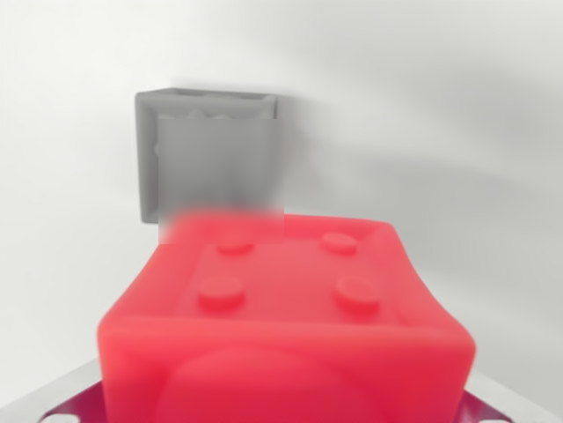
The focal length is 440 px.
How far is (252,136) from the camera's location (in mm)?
182

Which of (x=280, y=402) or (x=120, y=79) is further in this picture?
(x=120, y=79)

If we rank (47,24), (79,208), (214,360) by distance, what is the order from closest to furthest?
(214,360) → (47,24) → (79,208)

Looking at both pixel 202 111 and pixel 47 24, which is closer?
pixel 202 111

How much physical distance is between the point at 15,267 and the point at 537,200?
291 millimetres

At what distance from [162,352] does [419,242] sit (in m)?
0.203

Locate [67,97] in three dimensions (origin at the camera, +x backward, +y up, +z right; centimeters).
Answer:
(-22.8, 5.9, -11.2)

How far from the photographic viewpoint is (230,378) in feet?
0.227

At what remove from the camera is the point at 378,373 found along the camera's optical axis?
0.230 feet

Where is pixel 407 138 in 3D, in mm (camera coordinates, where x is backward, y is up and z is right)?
(-232, 39, 62)

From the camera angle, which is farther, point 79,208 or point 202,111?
point 79,208

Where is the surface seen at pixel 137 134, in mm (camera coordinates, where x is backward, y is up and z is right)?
(-183, 32, -62)

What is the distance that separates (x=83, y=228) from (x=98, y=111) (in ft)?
0.214

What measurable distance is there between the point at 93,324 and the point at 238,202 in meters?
0.139

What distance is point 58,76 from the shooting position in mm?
225

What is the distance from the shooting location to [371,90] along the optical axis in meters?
0.226

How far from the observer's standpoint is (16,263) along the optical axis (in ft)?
0.833

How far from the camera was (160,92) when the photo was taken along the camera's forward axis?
209mm

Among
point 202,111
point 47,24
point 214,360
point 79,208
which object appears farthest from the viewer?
point 79,208

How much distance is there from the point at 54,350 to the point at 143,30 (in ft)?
0.629

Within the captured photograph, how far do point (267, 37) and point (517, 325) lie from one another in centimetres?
21.3

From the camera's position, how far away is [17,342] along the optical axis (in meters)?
0.268

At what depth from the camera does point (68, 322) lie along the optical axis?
0.264 metres
